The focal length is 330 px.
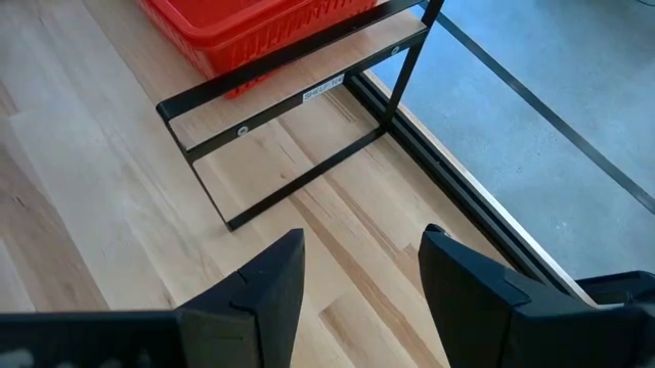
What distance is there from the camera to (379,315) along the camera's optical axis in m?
0.306

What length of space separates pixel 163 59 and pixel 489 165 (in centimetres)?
131.3

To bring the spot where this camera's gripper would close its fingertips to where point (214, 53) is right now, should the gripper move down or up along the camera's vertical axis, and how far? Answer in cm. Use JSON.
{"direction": "up", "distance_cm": 7.8}

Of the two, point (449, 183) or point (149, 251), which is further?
point (449, 183)

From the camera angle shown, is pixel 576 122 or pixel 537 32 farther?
pixel 537 32

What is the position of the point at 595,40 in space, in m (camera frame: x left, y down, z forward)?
(-1.465, -0.813, 1.840)

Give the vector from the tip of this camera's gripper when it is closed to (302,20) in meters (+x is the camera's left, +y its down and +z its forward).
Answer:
(0.028, -0.112, 0.078)

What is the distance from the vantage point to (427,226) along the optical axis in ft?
1.131

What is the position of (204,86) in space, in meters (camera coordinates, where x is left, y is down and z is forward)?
(0.064, -0.049, 0.162)

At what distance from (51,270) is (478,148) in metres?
1.436

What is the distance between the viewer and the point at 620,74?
1.753 meters

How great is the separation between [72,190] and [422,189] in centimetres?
34.7

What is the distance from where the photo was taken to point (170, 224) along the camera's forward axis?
310mm

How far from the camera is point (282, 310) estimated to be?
0.073 meters

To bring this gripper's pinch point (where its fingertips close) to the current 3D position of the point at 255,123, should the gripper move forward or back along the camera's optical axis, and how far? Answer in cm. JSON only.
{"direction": "forward", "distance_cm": 9.6}

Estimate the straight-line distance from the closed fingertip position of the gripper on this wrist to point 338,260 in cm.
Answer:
21.8

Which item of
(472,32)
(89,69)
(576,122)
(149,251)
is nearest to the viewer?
(149,251)

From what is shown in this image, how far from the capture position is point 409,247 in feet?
1.100

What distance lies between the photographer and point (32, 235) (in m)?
0.288

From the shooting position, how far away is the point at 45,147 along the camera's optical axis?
0.322m

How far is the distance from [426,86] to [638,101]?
1154 mm

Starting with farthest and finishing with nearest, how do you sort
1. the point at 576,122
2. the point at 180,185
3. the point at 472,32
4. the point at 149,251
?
1. the point at 472,32
2. the point at 576,122
3. the point at 180,185
4. the point at 149,251

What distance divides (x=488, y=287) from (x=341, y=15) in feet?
0.641

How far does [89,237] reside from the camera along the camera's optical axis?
29.5 centimetres

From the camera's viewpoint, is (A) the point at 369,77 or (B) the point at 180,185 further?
(A) the point at 369,77

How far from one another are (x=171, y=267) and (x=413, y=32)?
28.3 centimetres

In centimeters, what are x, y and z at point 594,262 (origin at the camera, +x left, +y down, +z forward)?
(-100.4, 29.8, 126.6)
